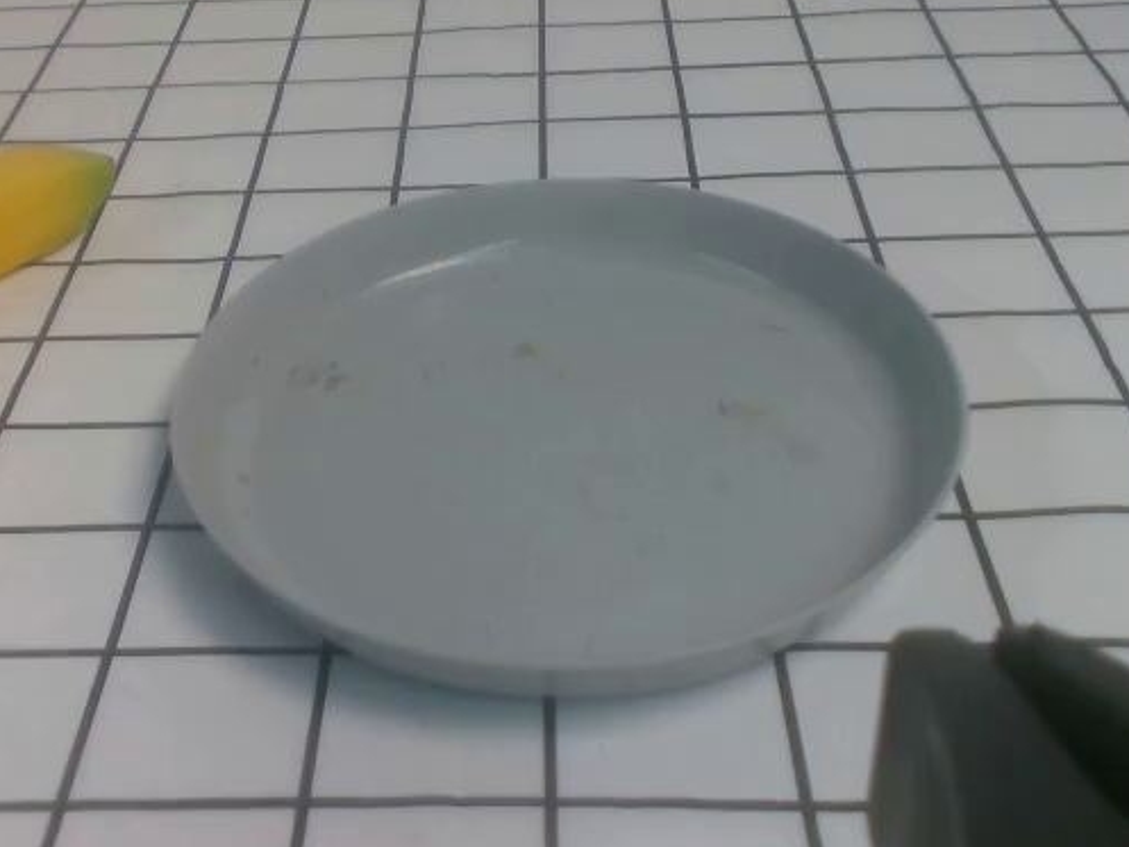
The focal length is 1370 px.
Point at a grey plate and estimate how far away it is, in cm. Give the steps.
Pixel: (541, 439)
Edge pixels: (171, 438), (962, 438)
Apparent size = 962 - 171 = 791 px
True size ≈ 18.3 cm
Depth = focal length * true size / apparent size = 1370 * 18.3 / 791 = 31.7 cm
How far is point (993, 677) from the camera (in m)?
0.104
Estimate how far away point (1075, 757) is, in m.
0.092
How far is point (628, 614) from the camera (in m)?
0.298
